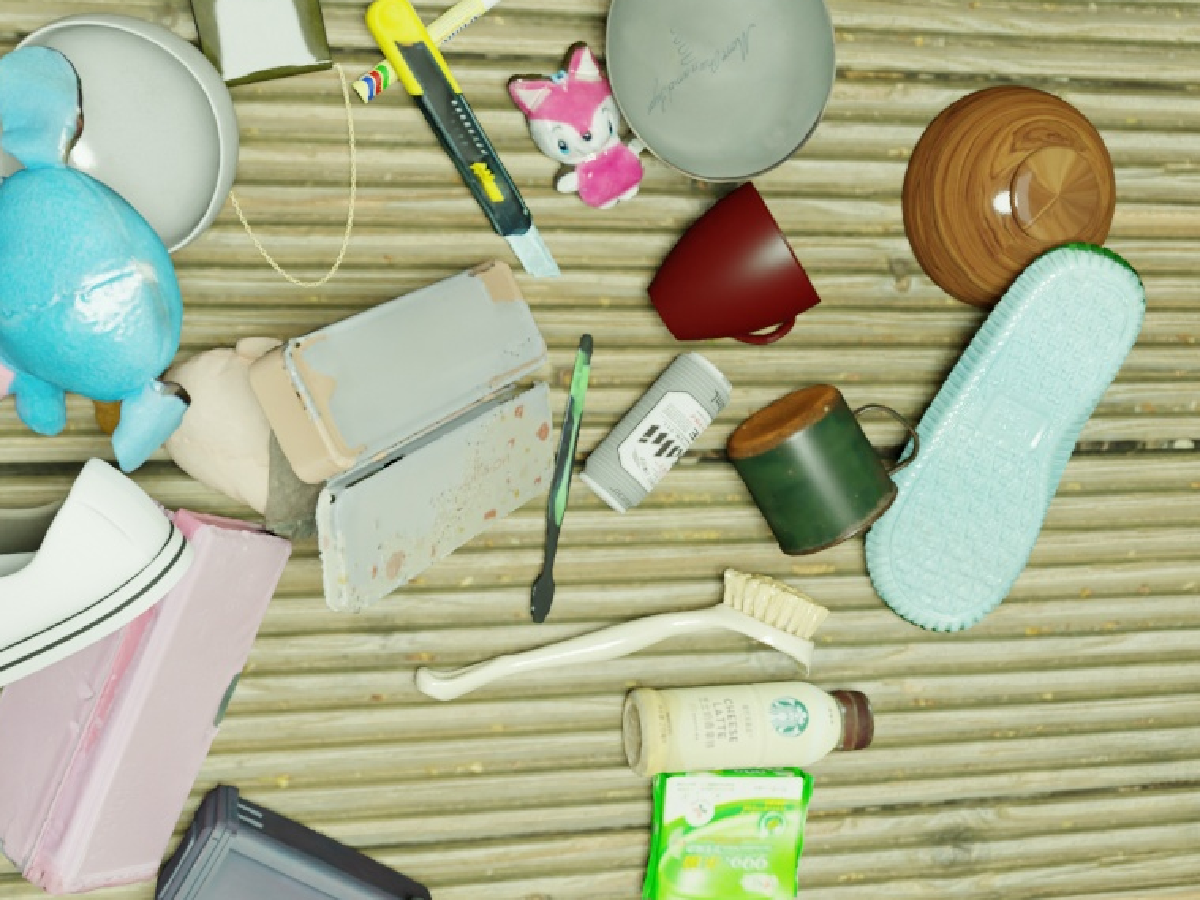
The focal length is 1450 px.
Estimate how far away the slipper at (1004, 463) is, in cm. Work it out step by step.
Edges: (1093, 245), (908, 623)
Real size parallel to the image plane ≈ 27.8 cm
Apparent size = sqrt((1093 - 908)^2 + (623 - 245)^2) = 421 px
Distance from the camera = focal length * real size / apparent size = 1450 * 27.8 / 421 = 95.7 cm
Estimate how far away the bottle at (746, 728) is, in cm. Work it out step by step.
Edges: (621, 732), (873, 720)
Real size parallel to the image plane ≈ 16.7 cm
Apparent size = sqrt((873 - 621)^2 + (732 - 720)^2) = 252 px
Distance from the camera = focal length * real size / apparent size = 1450 * 16.7 / 252 = 96.1 cm
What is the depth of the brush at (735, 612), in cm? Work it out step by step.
Edges: (418, 669), (817, 633)
Real size parallel to the image plane ≈ 25.8 cm
Apparent size = sqrt((817 - 418)^2 + (669 - 633)^2) = 401 px
Distance from the camera = focal length * real size / apparent size = 1450 * 25.8 / 401 = 93.3 cm
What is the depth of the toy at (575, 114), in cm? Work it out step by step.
Edges: (565, 55), (637, 192)
Real size parallel to the image plane ≈ 9.5 cm
Apparent size = sqrt((637 - 565)^2 + (192 - 55)^2) = 155 px
Distance from the camera = focal length * real size / apparent size = 1450 * 9.5 / 155 = 88.9 cm
